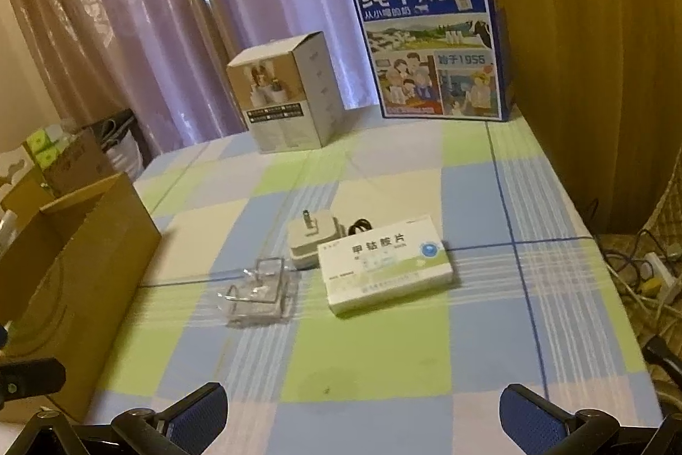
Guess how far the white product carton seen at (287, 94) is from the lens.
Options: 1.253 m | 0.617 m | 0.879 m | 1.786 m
0.617 m

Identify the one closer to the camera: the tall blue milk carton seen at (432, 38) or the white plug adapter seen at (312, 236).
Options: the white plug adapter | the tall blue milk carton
the white plug adapter

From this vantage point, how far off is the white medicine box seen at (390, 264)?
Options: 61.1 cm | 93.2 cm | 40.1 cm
40.1 cm

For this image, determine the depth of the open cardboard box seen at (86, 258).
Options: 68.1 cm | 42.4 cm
42.4 cm

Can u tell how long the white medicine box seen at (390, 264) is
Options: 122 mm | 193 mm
122 mm

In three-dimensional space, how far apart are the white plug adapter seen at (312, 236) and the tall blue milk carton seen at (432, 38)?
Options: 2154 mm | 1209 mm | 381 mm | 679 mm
381 mm

